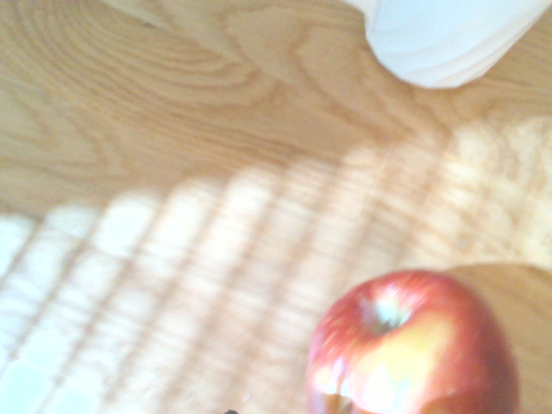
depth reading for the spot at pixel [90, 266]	21.2 cm
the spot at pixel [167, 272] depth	21.3 cm
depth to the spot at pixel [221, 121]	23.3 cm
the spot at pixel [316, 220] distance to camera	22.2 cm
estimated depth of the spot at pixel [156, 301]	21.0 cm
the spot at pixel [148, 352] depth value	20.4 cm
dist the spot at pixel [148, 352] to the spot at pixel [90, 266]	4.2 cm
